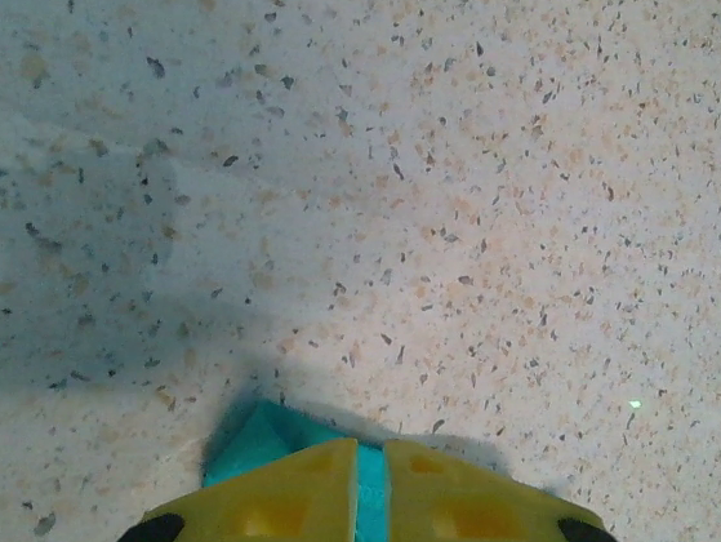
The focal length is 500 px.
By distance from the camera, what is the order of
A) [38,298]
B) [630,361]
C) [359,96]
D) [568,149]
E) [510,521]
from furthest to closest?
[630,361] > [568,149] > [359,96] > [38,298] > [510,521]

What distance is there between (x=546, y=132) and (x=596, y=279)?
5.1 centimetres

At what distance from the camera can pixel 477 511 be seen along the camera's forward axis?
0.071 m

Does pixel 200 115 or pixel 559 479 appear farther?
pixel 559 479

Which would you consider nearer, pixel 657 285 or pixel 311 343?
pixel 311 343

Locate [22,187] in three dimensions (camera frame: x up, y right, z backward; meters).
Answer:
(0.015, -0.059, -0.088)

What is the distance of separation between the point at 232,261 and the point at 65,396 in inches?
1.60

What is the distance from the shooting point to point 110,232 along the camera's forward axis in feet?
0.311

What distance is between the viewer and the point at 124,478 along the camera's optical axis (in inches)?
3.97

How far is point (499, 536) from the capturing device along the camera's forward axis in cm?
6.7

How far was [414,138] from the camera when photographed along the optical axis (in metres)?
0.123

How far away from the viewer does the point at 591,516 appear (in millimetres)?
64

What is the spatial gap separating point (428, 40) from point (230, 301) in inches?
3.05

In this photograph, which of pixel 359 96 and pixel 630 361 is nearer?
pixel 359 96

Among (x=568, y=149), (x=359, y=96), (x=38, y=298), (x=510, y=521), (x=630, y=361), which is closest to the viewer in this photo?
(x=510, y=521)

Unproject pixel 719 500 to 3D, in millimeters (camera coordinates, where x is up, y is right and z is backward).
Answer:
(-99, 155, -213)

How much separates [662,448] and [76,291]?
20.3 cm

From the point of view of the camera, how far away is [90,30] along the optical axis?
90 mm

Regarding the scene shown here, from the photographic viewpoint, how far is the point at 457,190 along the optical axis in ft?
0.427

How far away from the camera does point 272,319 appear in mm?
112

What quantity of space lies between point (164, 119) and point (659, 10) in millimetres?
155

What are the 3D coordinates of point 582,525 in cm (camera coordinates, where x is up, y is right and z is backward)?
(-3.2, 2.8, -6.1)
